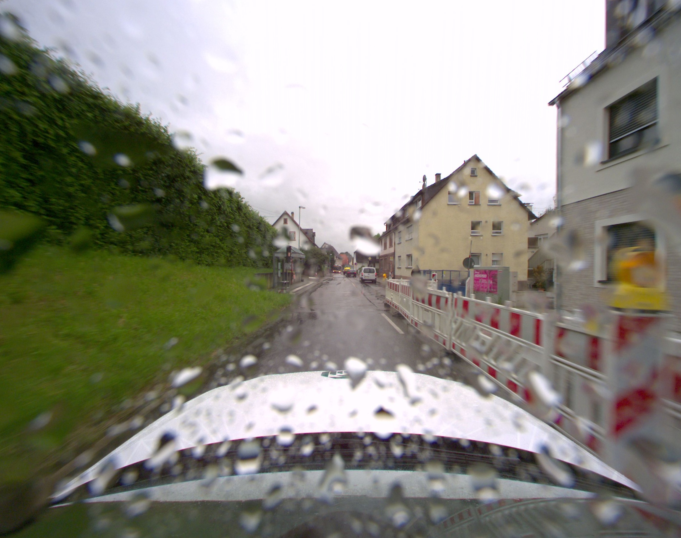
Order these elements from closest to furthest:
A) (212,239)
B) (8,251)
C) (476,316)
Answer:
(476,316) → (8,251) → (212,239)

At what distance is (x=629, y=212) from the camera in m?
5.95

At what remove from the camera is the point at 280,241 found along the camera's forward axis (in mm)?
26477

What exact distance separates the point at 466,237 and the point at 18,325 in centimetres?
2618

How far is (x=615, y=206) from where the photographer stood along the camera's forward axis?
20.6 ft

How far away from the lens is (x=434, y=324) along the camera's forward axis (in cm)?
520

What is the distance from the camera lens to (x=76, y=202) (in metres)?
6.31

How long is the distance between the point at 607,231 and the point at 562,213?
1319mm

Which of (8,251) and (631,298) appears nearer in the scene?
(8,251)

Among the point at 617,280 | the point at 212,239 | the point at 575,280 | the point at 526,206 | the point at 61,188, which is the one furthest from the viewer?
the point at 526,206

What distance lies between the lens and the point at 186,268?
8624mm

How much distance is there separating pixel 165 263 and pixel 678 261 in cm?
1224

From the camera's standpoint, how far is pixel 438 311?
5061mm

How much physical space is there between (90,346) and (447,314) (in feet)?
17.5

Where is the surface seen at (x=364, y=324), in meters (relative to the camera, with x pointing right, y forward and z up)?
(0.65, 7.34, -1.50)

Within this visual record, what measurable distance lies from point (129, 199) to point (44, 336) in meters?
5.73

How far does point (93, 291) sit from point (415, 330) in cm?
654

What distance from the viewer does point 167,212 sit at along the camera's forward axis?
9420 millimetres

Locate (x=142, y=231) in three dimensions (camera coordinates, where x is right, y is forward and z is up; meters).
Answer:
(-6.13, 8.26, 1.14)

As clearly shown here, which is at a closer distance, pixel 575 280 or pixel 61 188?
pixel 61 188

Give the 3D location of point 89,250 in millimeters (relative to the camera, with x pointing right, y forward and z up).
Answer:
(-5740, 6111, 413)

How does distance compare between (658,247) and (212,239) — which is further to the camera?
(212,239)

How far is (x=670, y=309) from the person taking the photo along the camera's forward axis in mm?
5217
